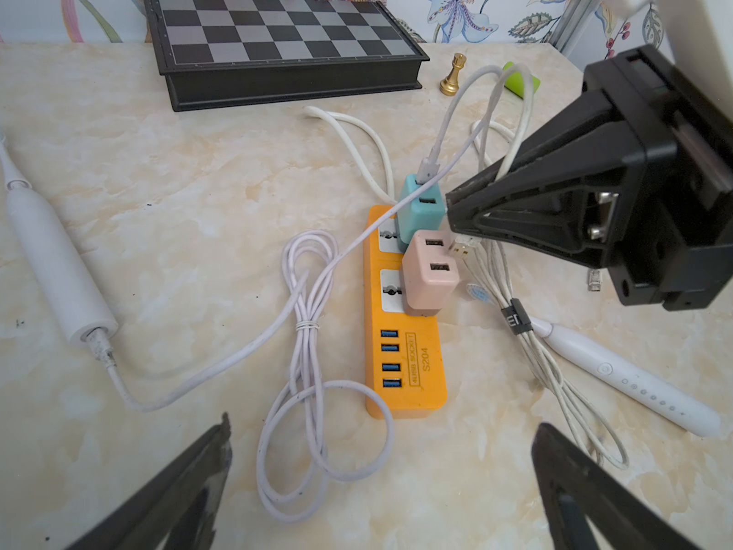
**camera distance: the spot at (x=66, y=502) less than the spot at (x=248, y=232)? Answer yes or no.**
yes

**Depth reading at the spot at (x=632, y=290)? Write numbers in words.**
twelve centimetres

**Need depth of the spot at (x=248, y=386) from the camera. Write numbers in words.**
twenty-one centimetres

